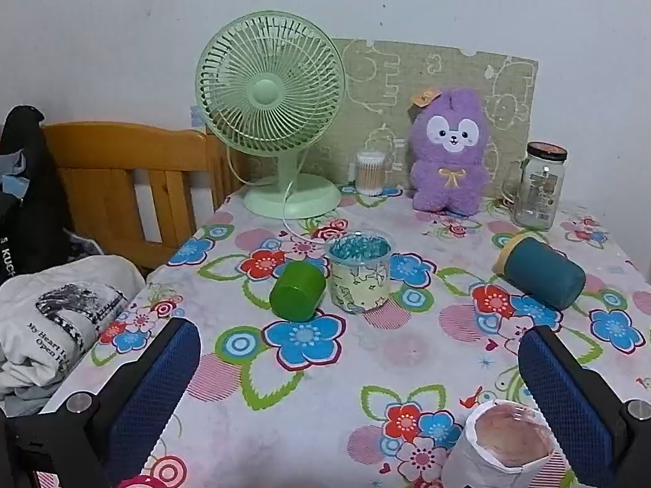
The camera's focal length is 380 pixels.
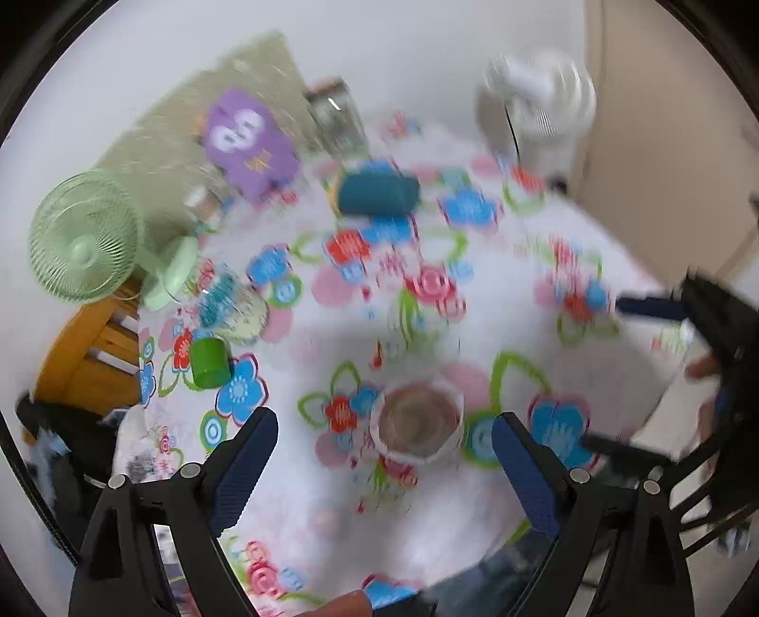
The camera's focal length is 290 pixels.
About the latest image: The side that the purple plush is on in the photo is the left.
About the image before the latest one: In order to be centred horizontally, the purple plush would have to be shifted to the left.
